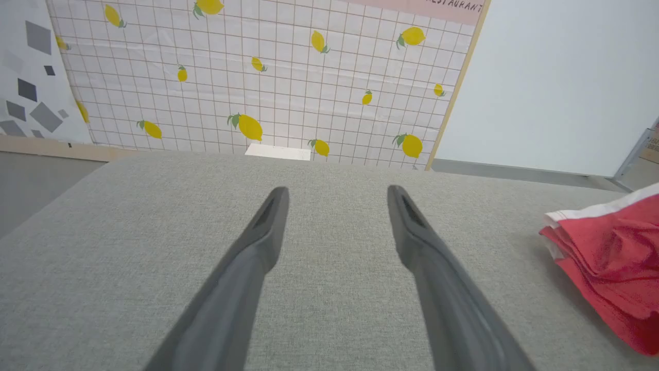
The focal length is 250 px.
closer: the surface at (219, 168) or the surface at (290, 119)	surface at (219, 168)
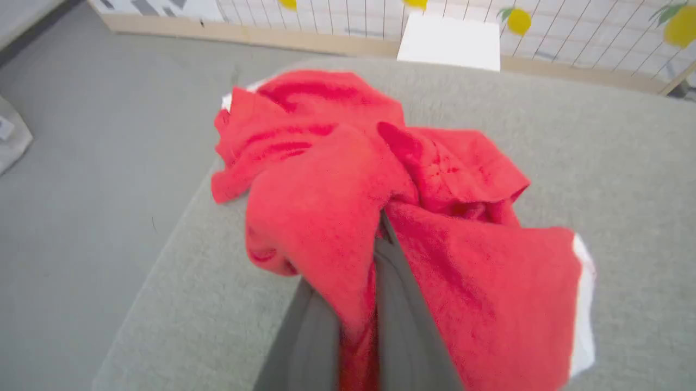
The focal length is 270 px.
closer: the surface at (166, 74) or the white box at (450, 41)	white box at (450, 41)
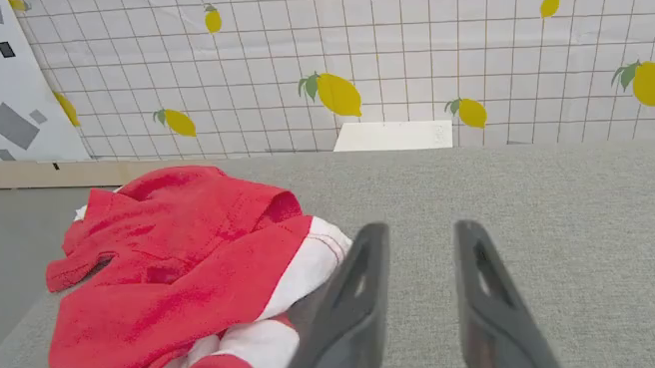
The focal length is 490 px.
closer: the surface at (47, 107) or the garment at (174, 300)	garment at (174, 300)
